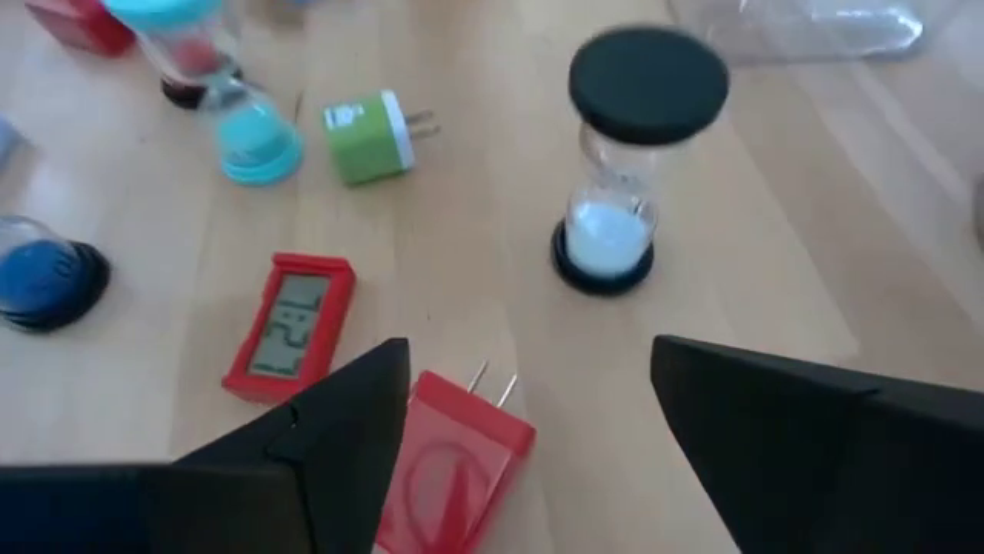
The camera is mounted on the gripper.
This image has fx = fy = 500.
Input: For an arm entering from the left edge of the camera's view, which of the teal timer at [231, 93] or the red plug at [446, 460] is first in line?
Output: the teal timer
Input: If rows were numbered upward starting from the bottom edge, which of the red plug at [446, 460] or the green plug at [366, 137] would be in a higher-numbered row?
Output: the green plug
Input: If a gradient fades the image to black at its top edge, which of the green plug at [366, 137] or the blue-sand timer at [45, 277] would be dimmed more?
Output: the green plug
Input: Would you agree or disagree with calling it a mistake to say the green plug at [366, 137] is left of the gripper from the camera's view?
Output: disagree
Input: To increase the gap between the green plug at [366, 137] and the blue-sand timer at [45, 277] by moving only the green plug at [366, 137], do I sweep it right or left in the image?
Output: right
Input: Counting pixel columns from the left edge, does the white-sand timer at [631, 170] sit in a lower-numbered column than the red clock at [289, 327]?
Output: no
